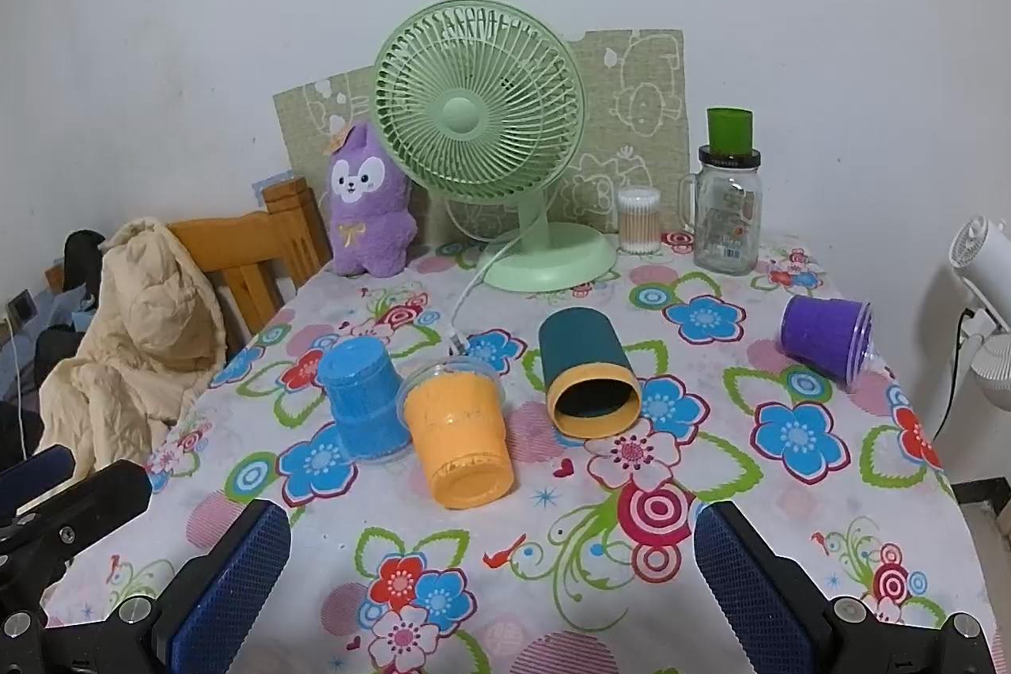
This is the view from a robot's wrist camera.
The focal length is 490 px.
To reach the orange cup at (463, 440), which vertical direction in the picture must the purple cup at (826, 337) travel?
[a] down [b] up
a
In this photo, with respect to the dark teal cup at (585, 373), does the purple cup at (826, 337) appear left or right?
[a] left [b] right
b
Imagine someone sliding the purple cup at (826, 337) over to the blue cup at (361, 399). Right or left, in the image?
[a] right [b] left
b
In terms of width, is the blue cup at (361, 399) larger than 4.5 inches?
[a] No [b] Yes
a
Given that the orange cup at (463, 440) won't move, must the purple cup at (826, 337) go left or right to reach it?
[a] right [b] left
b
